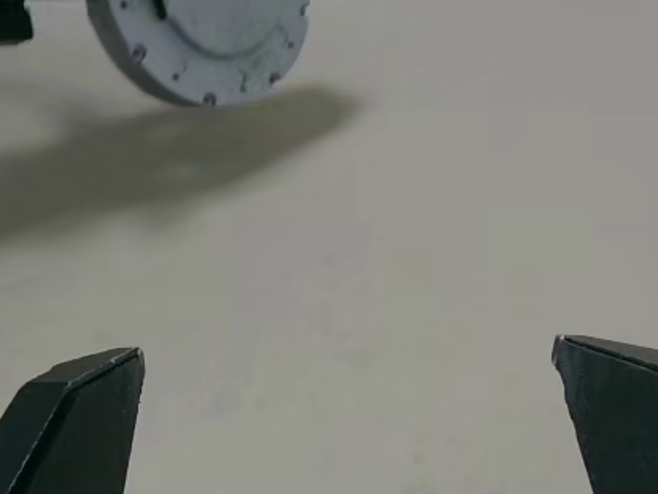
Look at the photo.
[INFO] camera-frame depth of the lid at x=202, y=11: 24 centimetres
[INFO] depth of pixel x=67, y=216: 23 centimetres
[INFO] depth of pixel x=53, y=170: 25 centimetres
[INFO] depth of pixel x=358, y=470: 17 centimetres
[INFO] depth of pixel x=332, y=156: 28 centimetres
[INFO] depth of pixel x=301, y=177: 26 centimetres
